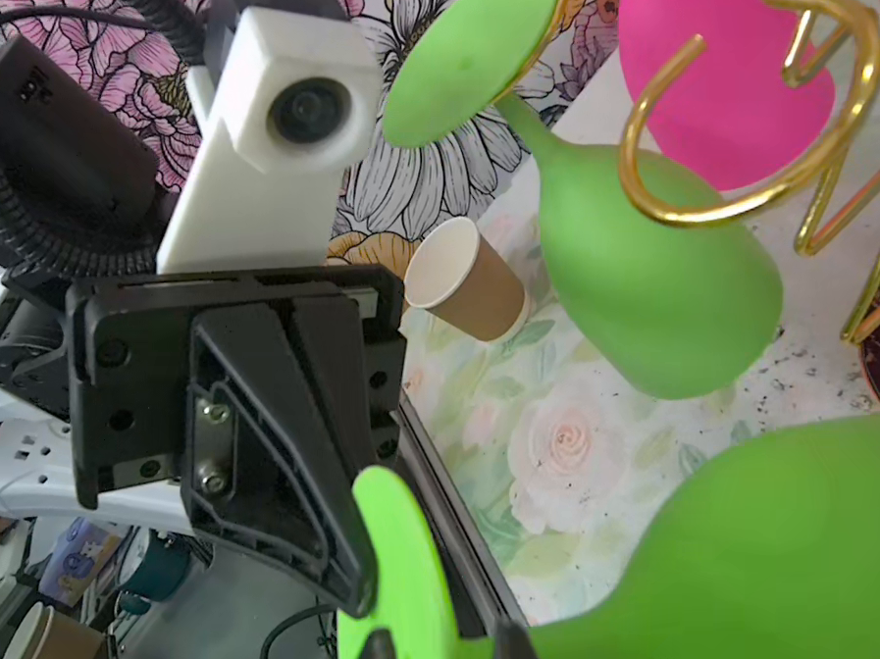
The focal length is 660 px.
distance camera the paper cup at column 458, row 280 ~54.6 centimetres
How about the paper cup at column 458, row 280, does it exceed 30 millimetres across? Yes
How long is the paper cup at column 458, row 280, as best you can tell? ~10.9 centimetres
